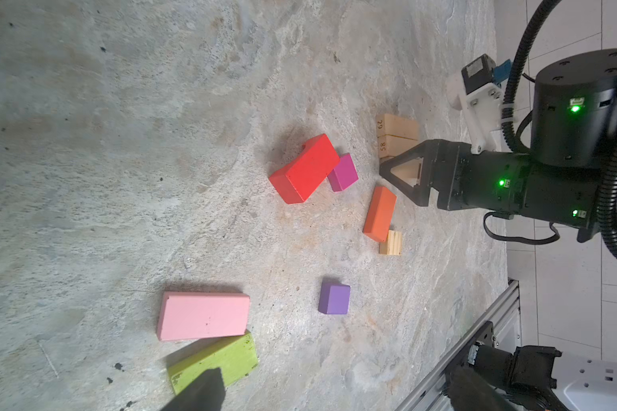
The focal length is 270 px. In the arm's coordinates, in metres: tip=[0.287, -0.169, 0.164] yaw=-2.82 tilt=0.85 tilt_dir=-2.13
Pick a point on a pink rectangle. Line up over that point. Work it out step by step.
Pink rectangle: at (195, 315)
Where the gripper would land: (209, 308)
Error right in the image ≈ -0.009 m
Error up in the image ≈ -0.003 m
Image right, in the arm's axes = (cos(yaw), sin(yaw)) = (cos(-2.82), sin(-2.82)) = (-0.949, -0.316)
Image up, in the arm's axes = (-sin(yaw), cos(yaw)) = (0.316, -0.949)
Move = error right × image right + error up × image up = -0.009 × (-0.949, -0.316) + (-0.003) × (0.316, -0.949) = (0.008, 0.006) m
New position = tip + move = (0.287, -0.169) + (0.008, 0.006) = (0.295, -0.163) m
Length of the move = √(0.008² + 0.006²) = 0.010 m
Lined up already (within 0.02 m)? 0.010 < 0.02, so yes
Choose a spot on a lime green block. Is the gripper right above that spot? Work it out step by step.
Lime green block: at (229, 355)
Where the gripper would land: (209, 308)
Error right in the image ≈ 0.017 m
Error up in the image ≈ -0.037 m
Image right, in the arm's axes = (cos(yaw), sin(yaw)) = (cos(-2.82), sin(-2.82)) = (-0.949, -0.316)
Image up, in the arm's axes = (-sin(yaw), cos(yaw)) = (0.316, -0.949)
Move = error right × image right + error up × image up = 0.017 × (-0.949, -0.316) + (-0.037) × (0.316, -0.949) = (-0.028, 0.030) m
New position = tip + move = (0.287, -0.169) + (-0.028, 0.030) = (0.259, -0.139) m
Length of the move = √((-0.028)² + 0.030²) = 0.041 m
Lined up (within 0.02 m)? 0.041 ≥ 0.02, so no
